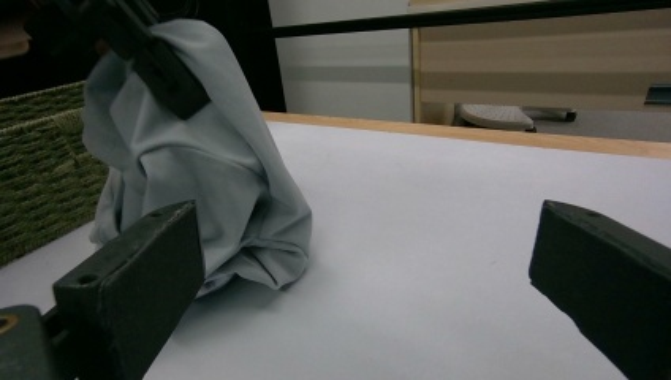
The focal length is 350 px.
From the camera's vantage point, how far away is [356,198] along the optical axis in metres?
0.36

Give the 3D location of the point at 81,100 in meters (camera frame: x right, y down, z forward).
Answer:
(-0.432, -0.152, 0.581)

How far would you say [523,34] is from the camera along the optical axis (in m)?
1.26

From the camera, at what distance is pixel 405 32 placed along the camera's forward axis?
1.46 meters

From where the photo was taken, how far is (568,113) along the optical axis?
196.4 cm

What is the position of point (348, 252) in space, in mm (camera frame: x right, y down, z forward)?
(12, 53, 291)

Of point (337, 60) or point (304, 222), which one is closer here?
point (304, 222)

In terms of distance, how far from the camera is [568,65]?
4.053 ft

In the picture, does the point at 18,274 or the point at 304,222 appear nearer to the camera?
the point at 304,222

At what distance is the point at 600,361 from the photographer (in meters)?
0.19

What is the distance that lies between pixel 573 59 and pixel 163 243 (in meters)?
1.52

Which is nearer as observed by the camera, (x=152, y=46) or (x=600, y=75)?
(x=152, y=46)

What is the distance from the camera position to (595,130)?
5.724ft

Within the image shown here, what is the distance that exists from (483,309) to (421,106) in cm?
151.5

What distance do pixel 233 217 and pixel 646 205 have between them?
1.120 feet

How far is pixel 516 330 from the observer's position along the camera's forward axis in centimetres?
20.9

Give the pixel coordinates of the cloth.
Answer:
(206, 159)
